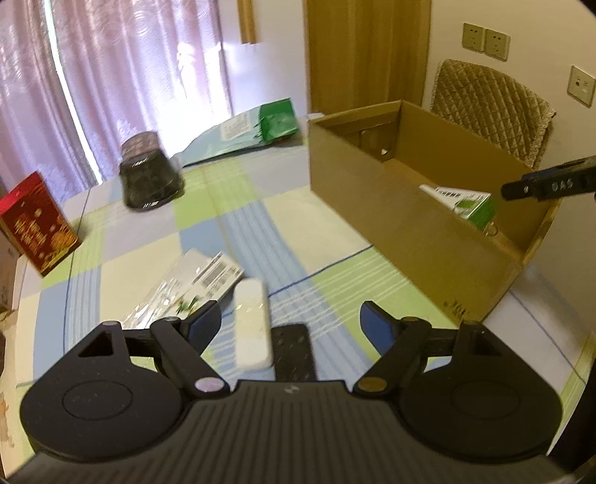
Tell me the distance from the viewpoint to the green-and-white medicine carton @ 466,201. [cm] Just the number. 30.5
Give me the depth of the dark plastic tub @ 149,179. [cm] Just the number. 43.8
Camera-to-black remote @ 294,352 range, in cm? Just the number. 26.1
Depth estimate for the open cardboard box @ 373,194, please. [cm] Just the number. 31.9
